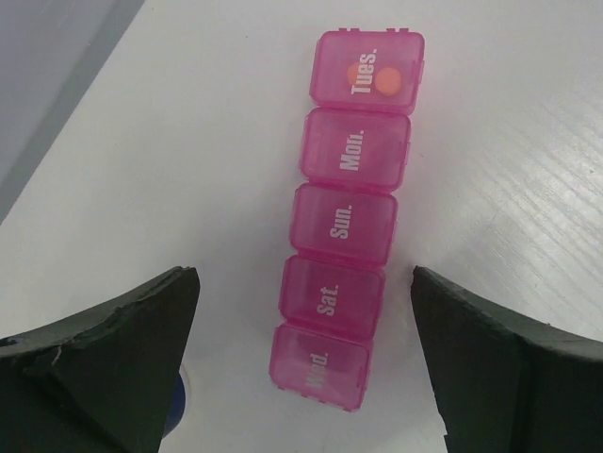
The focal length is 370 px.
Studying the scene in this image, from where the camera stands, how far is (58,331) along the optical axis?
80 mm

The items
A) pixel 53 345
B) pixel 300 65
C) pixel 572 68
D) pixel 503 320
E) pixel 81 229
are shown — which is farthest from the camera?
pixel 81 229

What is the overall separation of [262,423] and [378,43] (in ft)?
0.568

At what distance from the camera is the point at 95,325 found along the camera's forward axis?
0.086 m

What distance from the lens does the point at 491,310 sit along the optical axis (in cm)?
9.6

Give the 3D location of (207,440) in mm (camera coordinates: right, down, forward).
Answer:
(-49, 109, 190)

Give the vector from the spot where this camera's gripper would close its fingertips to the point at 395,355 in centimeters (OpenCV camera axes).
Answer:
(3.9, 3.5, 0.7)

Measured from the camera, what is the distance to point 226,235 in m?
0.179

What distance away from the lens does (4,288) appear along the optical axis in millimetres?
236

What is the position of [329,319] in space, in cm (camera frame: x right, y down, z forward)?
(1.1, 3.4, 14.2)

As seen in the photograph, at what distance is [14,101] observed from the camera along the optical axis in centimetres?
20.6

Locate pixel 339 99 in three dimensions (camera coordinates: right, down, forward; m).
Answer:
(0.014, -0.048, 0.135)

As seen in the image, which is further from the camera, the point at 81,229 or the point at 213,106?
the point at 81,229

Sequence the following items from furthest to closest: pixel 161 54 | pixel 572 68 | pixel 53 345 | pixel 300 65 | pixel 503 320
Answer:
1. pixel 161 54
2. pixel 300 65
3. pixel 572 68
4. pixel 503 320
5. pixel 53 345

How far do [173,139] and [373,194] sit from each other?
4.31 inches

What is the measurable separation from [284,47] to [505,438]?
16.1 cm

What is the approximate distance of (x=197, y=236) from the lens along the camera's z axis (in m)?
0.185

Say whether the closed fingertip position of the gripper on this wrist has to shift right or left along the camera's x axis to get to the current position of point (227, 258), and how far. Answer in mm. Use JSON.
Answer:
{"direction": "left", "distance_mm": 36}

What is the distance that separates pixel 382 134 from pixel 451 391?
86mm

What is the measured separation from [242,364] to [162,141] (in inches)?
4.70

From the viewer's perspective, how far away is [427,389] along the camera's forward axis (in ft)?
0.501

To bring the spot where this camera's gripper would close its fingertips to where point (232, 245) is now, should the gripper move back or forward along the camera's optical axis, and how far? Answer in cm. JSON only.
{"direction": "forward", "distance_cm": 2.9}

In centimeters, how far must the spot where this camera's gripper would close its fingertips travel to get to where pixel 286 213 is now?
3.2

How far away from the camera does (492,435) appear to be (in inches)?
3.29

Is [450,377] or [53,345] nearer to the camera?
[53,345]

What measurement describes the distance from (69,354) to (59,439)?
0.056ft

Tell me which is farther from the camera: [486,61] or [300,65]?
[300,65]
